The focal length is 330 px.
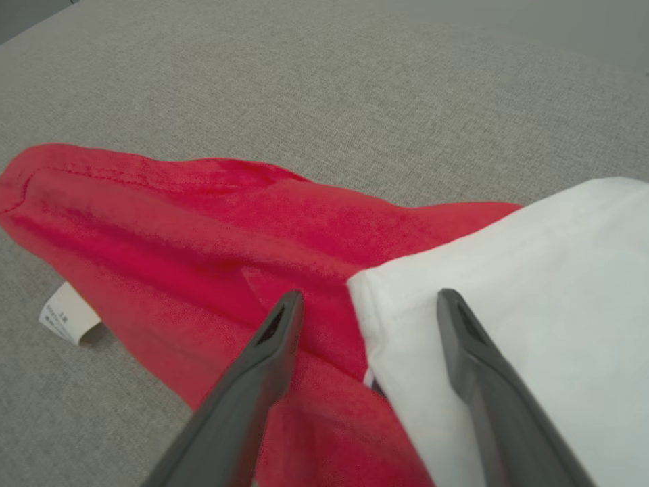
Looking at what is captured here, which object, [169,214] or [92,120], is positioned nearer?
[169,214]

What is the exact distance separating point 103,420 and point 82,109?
20.3cm

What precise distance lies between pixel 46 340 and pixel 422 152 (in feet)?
0.63

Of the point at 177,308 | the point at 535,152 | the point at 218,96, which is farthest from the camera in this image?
the point at 218,96

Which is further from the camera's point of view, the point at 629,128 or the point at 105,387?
the point at 629,128

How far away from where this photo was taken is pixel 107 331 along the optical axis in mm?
146

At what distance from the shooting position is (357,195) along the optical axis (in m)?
0.13

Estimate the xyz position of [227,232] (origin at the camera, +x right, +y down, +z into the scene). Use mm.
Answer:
(-34, -4, 123)

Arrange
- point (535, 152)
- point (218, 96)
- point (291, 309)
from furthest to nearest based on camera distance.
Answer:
point (218, 96)
point (535, 152)
point (291, 309)

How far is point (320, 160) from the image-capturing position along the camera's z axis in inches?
6.94

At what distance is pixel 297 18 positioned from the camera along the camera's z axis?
0.28 m

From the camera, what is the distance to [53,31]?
1.095ft

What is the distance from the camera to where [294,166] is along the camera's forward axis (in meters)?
0.18

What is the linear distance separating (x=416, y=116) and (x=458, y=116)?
2.4 cm

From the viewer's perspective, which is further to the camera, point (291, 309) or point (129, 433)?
point (129, 433)

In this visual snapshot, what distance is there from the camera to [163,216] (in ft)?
0.42

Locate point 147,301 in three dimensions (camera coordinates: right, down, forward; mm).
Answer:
(-61, 20, 123)

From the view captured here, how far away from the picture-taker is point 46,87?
0.26 meters

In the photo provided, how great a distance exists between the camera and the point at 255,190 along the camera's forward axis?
14.6 cm

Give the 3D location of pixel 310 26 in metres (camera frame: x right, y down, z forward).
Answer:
(-0.011, -0.173, 0.267)

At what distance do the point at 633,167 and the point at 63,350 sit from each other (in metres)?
0.28

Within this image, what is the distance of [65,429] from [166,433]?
0.04m

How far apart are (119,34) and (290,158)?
23.5cm
